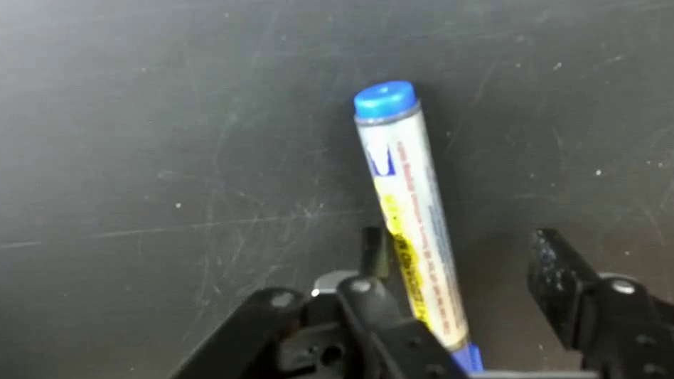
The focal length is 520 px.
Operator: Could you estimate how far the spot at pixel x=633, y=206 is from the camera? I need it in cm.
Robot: Its depth is about 17.0 cm.
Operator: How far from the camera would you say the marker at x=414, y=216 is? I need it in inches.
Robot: Approximately 5.9 in.
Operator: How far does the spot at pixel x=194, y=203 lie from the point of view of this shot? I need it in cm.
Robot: The spot at pixel x=194, y=203 sits about 16.8 cm away.
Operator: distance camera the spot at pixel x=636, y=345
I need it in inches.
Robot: 3.6 in.
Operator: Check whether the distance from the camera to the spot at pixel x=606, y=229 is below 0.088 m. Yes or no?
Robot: no
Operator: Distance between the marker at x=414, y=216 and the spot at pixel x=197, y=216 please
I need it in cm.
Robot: Best guess: 7.0 cm.
